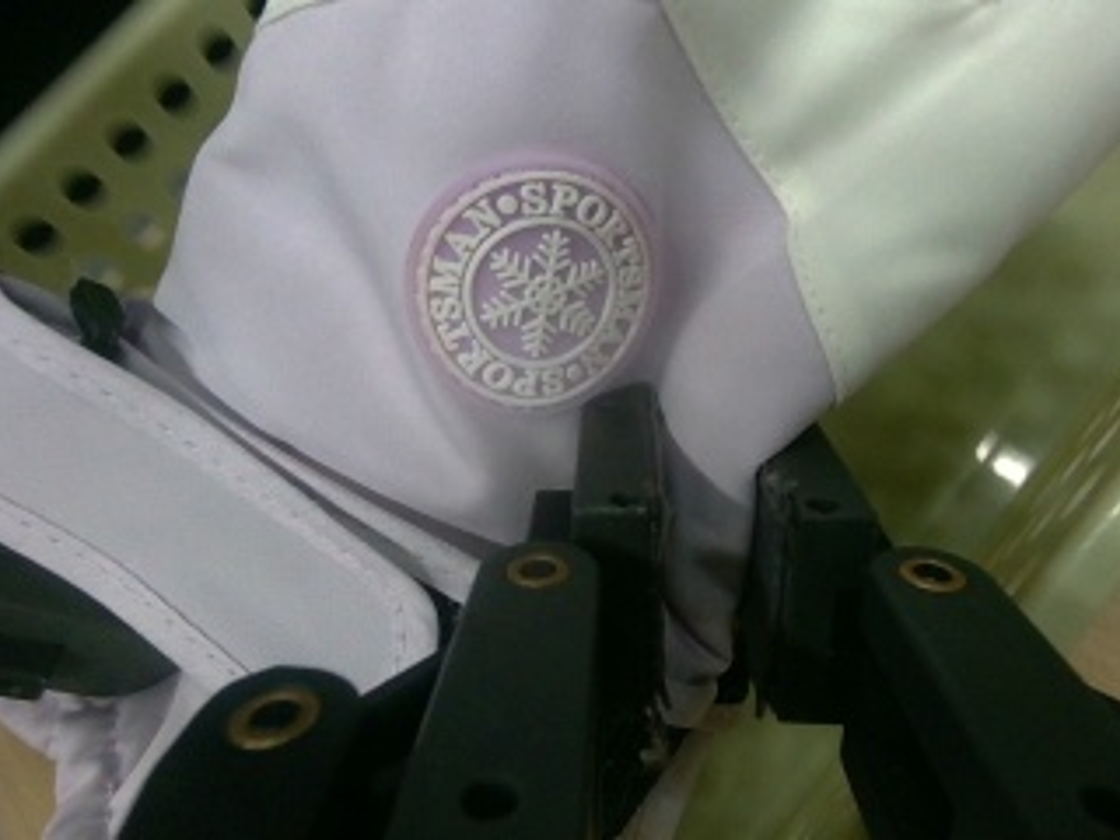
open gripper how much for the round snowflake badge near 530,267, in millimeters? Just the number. 27
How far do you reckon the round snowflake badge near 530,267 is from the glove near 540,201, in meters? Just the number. 0.007
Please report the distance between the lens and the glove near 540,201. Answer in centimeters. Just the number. 8.4
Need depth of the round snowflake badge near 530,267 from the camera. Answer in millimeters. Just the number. 86
